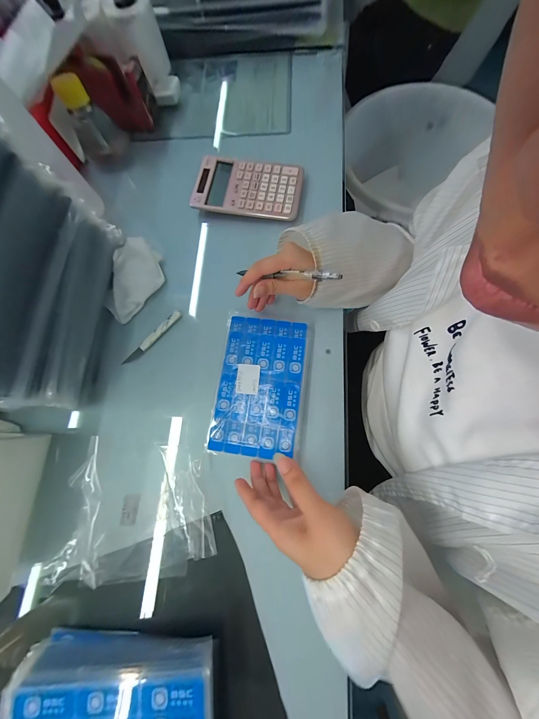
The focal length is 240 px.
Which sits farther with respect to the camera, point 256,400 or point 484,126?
point 484,126

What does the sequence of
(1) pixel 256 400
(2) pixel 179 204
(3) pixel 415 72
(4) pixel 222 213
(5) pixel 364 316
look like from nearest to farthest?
(1) pixel 256 400, (5) pixel 364 316, (4) pixel 222 213, (2) pixel 179 204, (3) pixel 415 72

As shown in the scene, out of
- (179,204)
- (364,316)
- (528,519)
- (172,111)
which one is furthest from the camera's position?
(179,204)

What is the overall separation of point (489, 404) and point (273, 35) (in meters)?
0.754

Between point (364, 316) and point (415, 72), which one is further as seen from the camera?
point (415, 72)

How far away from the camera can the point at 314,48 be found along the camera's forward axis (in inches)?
18.34

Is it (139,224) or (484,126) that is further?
(484,126)

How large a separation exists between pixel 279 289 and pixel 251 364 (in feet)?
0.346

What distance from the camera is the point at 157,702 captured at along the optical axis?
0.220 m

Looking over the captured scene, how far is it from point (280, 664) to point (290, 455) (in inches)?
18.82

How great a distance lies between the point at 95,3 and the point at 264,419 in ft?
2.661

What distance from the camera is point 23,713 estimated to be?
0.224 metres

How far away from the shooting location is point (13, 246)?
0.276m

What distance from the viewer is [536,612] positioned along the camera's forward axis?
0.497ft

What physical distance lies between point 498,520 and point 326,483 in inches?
6.48

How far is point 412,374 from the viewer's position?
10.32 inches

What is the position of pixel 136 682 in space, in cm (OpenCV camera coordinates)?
(-12.7, 30.8, 22.6)

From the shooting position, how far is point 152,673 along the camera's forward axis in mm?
228

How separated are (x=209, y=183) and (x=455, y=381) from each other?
1.467 feet

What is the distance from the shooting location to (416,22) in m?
0.670

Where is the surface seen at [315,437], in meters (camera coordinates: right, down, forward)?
(0.063, 0.107, 0.327)

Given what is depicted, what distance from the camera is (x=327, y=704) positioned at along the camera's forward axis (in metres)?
0.394

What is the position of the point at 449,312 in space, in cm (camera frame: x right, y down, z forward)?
(17.7, -4.6, 23.3)
